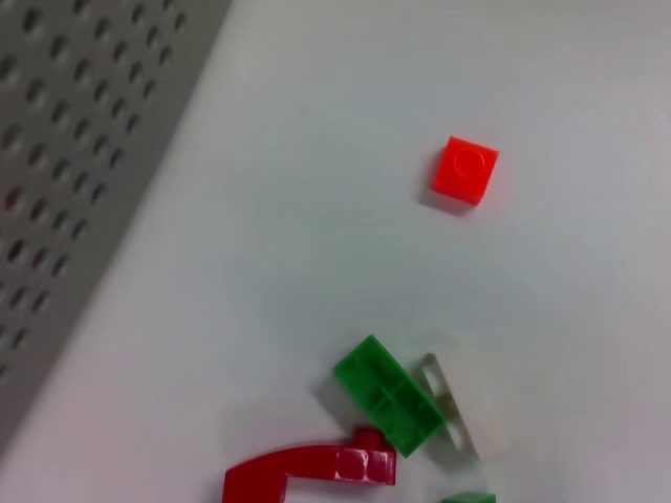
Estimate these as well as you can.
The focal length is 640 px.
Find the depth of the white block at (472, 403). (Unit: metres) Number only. 0.177
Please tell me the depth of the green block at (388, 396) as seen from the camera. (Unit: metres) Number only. 0.182
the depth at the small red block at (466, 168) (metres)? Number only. 0.192
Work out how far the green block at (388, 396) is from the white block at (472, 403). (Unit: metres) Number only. 0.023
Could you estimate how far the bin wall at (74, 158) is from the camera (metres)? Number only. 0.148
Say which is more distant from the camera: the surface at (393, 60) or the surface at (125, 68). surface at (393, 60)
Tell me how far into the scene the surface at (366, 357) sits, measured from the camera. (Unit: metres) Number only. 0.185
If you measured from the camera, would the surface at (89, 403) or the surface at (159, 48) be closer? surface at (159, 48)
